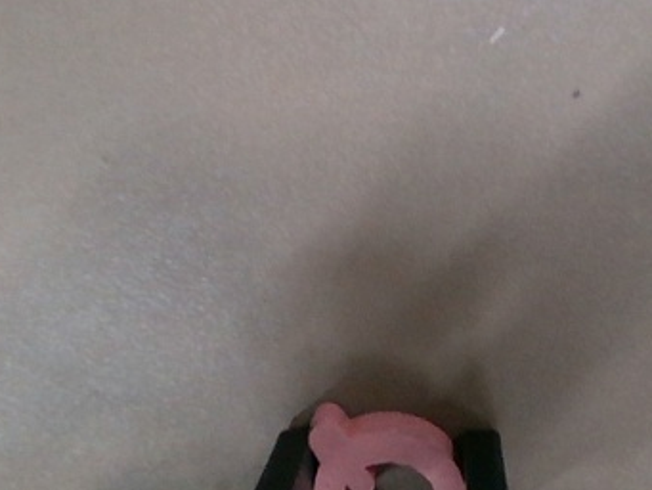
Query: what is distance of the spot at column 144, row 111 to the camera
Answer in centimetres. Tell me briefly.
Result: 15.2 cm, roughly.
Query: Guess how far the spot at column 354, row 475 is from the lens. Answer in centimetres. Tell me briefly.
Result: Approximately 15.5 cm.
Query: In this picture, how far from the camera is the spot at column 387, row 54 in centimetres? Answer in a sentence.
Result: It's 14.0 cm away.
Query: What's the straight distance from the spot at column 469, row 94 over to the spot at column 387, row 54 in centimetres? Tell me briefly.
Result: 1.8 cm or so.
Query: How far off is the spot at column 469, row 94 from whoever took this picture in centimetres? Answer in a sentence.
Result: The camera is 13.9 cm from the spot at column 469, row 94.
